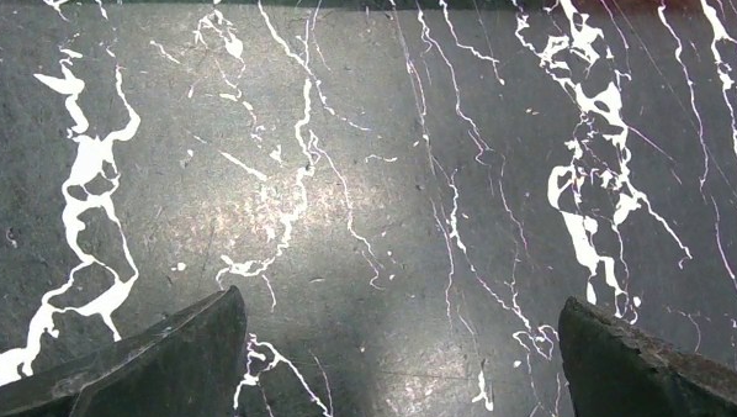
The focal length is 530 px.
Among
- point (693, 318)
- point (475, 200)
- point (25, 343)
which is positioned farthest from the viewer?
point (693, 318)

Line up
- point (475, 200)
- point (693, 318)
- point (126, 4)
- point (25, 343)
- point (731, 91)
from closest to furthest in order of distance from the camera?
point (25, 343) < point (126, 4) < point (475, 200) < point (693, 318) < point (731, 91)

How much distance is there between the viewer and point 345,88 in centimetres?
21.3

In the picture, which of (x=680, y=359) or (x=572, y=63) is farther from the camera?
(x=572, y=63)

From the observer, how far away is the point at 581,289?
0.232 meters

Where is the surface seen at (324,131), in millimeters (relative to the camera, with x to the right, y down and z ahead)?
(-16, -29, 207)

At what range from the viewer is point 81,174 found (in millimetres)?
179

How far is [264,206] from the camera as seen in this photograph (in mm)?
195

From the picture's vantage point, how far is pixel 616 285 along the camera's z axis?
0.780 feet

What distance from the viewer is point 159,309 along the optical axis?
17.9cm

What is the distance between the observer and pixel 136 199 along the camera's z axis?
183 millimetres

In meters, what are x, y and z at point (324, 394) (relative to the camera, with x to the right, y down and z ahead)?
(-0.015, 0.067, 0.190)

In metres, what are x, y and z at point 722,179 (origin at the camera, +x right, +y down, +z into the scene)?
(0.190, -0.016, 0.272)

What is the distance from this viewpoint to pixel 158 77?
0.192m

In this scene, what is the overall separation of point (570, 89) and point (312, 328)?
0.532ft

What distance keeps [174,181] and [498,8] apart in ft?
0.524

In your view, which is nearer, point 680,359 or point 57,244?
point 680,359

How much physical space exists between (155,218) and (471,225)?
12.0 centimetres

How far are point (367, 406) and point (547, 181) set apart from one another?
0.124 m

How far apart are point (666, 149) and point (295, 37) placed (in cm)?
19.0

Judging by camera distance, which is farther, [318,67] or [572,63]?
[572,63]

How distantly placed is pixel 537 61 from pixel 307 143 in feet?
0.385

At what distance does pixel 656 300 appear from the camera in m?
0.244
